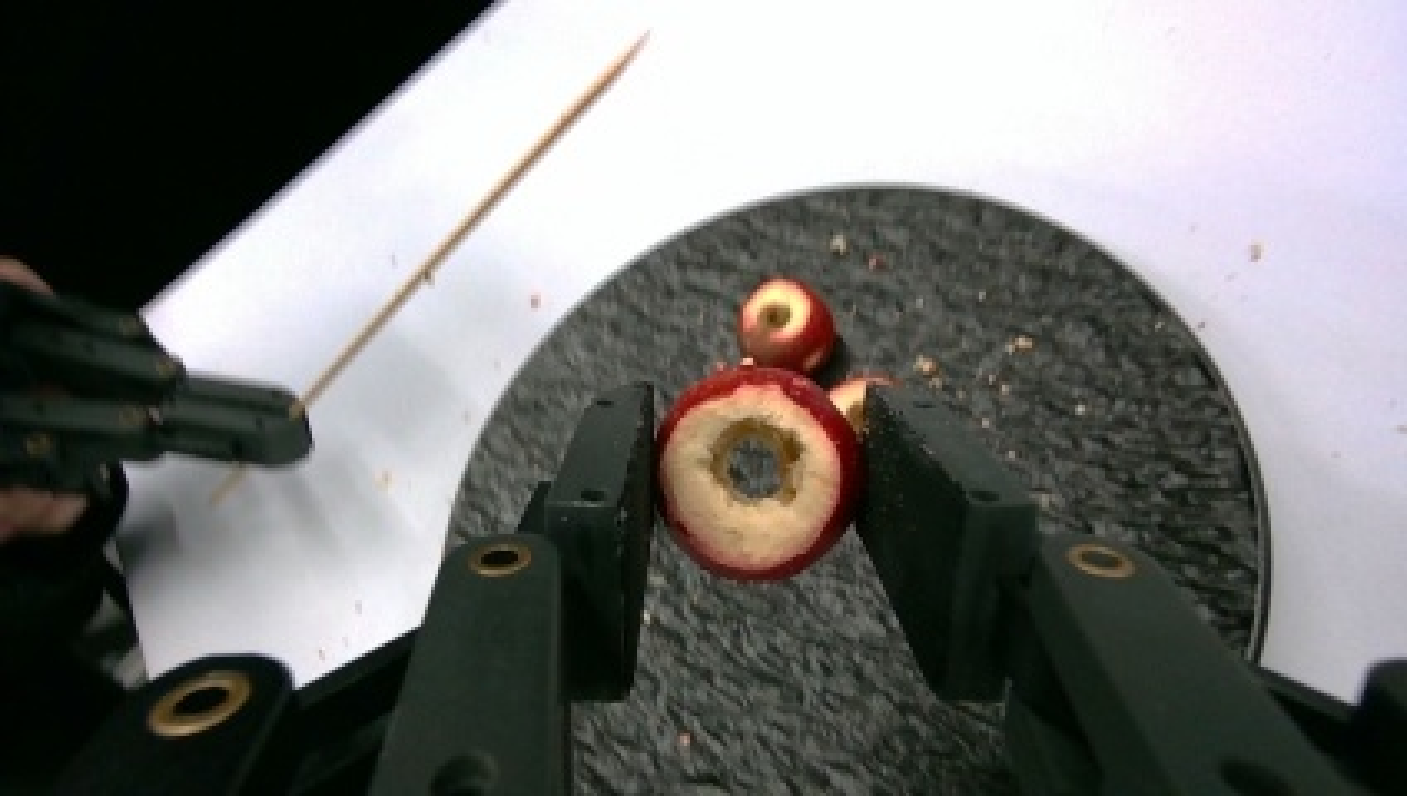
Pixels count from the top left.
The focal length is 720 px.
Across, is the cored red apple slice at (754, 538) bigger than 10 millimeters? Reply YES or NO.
YES
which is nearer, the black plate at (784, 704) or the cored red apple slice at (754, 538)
the cored red apple slice
